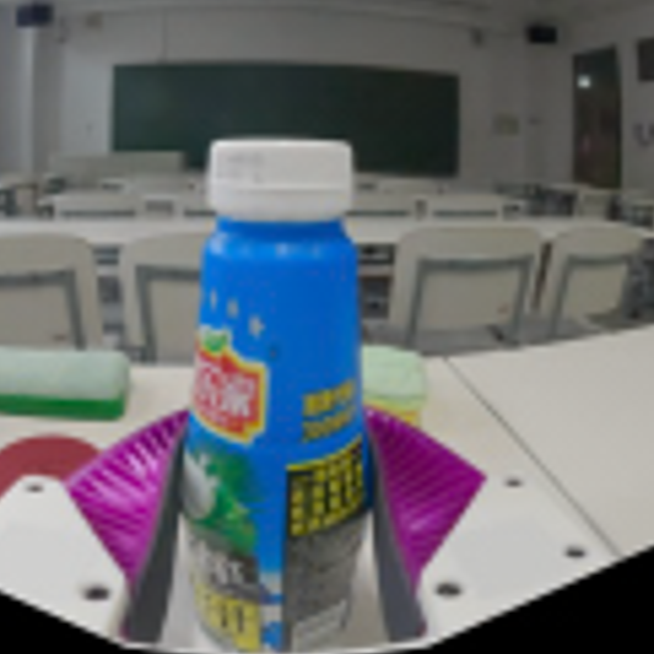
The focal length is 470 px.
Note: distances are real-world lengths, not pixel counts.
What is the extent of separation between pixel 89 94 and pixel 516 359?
6.46 m

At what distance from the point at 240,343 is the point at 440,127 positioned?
6.46 metres

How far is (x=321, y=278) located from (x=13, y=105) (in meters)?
6.69

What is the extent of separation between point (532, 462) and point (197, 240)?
34.09 inches

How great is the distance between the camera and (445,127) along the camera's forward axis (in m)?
5.82

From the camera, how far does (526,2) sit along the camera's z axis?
15.014ft

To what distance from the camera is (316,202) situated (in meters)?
0.10

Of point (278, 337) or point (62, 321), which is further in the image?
point (62, 321)

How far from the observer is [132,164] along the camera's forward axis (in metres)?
4.44

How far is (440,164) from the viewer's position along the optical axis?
5971 mm

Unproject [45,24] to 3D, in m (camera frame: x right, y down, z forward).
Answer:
(-3.622, -3.786, 4.373)

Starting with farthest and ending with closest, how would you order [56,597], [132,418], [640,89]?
1. [640,89]
2. [132,418]
3. [56,597]

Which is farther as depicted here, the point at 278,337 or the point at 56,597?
the point at 278,337

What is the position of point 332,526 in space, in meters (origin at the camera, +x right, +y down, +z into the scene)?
(0.003, 0.055, 0.121)

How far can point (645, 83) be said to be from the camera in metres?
4.18

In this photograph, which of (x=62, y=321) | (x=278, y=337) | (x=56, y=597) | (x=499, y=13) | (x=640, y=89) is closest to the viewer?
(x=56, y=597)

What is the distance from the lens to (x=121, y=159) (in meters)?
4.41

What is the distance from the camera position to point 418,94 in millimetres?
5612

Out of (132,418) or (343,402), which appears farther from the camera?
(132,418)

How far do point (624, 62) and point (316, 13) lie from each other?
4.21 m

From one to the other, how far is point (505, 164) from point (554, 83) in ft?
4.92

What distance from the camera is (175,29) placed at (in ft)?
16.46

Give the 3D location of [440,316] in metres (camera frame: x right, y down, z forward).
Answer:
(0.301, -0.021, 1.232)
